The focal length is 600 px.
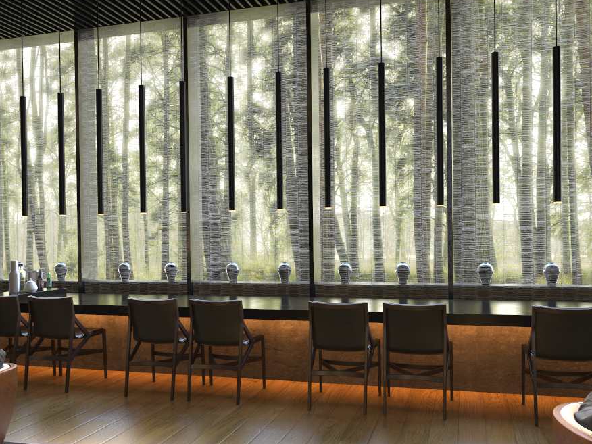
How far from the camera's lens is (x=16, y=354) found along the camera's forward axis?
533 cm

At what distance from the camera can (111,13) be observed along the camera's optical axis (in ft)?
23.0

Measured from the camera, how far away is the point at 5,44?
7.90 metres

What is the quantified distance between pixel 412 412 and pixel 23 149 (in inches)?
186

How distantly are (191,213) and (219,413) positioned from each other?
3133mm

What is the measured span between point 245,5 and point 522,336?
183 inches

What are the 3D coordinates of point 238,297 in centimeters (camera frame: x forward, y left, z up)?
(624, 60, -79)

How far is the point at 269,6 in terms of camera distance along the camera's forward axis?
684 cm

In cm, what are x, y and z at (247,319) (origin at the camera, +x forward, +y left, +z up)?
(557, 46, -91)

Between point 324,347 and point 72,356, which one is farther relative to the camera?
point 72,356

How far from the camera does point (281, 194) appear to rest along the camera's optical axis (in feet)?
18.1

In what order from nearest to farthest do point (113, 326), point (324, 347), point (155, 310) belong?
point (324, 347)
point (155, 310)
point (113, 326)

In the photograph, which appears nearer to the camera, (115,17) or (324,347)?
(324,347)

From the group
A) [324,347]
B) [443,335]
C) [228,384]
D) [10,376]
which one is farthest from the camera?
[228,384]

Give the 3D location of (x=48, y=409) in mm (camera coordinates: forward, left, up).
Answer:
(4598, 1925, -1464)

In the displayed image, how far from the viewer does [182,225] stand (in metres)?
21.4

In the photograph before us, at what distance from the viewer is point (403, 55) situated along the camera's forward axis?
6484mm

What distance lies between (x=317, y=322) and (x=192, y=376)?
1.73m

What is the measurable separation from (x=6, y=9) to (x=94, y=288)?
339 cm

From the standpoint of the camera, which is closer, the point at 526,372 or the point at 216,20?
the point at 526,372

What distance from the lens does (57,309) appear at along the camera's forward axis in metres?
5.23

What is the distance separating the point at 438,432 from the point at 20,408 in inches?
126

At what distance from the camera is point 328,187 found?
5402 mm
